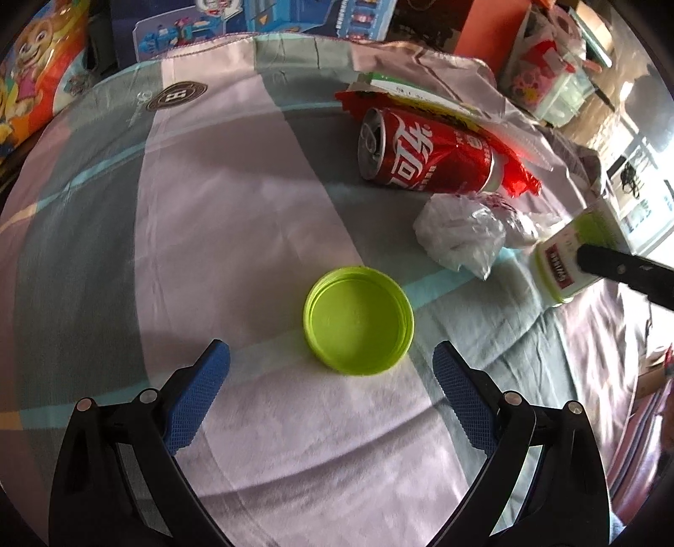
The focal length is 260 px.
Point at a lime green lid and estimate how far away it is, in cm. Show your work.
Position in the image: (359, 319)
Endpoints: (358, 266), (358, 374)
Apparent size = 374 − 266 = 108 px
True size ≈ 5.6 cm
Distance = focal length × true size ÷ apparent size = 260 × 5.6 ÷ 108 = 13.5 cm
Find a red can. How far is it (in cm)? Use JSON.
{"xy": [408, 150], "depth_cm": 14.4}
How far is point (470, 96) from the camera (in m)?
0.312
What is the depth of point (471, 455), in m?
0.105
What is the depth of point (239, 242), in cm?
14.3
